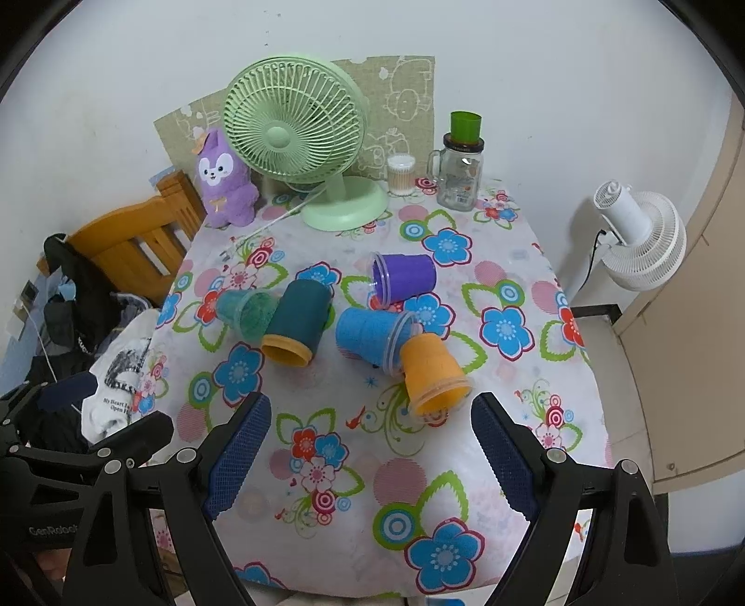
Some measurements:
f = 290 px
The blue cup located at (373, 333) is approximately 8.2 cm in width.
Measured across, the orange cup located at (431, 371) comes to 6.0 cm.
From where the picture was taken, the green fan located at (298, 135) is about 30.5 cm away.
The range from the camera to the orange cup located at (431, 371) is 27.8 cm.
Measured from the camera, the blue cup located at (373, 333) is 31.0 cm away.
